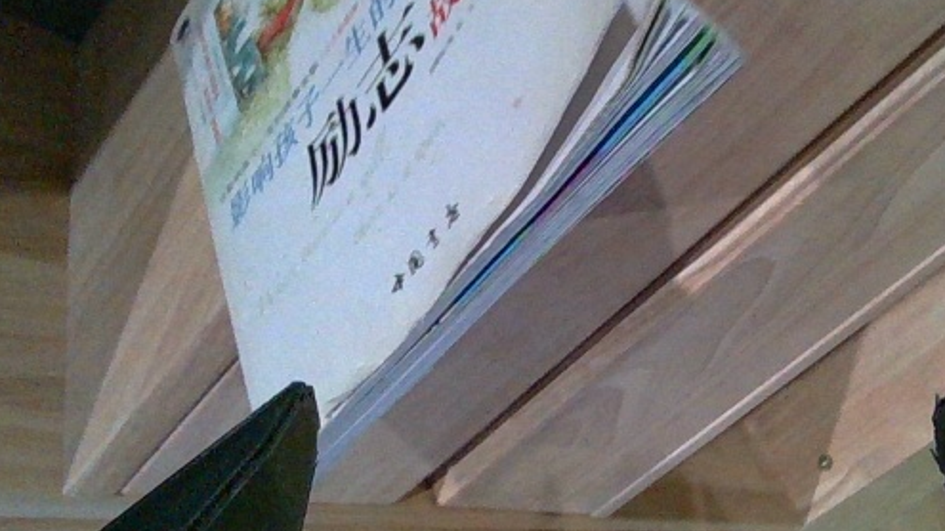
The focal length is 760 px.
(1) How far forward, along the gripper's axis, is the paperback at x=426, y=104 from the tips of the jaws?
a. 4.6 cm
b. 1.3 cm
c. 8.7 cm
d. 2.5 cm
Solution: c
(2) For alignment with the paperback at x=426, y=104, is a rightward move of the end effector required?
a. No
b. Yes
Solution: a
